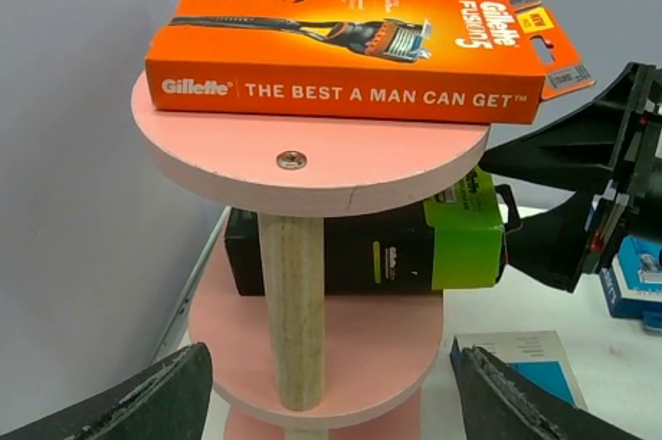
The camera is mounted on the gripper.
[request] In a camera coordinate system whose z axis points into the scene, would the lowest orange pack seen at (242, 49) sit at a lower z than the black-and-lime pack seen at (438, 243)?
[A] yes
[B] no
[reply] A
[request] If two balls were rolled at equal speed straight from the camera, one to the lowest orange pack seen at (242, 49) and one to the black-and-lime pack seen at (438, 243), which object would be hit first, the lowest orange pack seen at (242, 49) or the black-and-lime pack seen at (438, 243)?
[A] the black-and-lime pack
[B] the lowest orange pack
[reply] B
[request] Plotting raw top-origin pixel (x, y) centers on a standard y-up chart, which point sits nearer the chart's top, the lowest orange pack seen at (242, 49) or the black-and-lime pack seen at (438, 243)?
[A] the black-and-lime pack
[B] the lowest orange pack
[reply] A
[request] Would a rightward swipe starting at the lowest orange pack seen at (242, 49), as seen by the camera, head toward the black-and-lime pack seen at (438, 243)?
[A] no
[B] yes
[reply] B
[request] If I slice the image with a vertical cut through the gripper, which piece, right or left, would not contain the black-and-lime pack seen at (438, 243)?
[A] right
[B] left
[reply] B
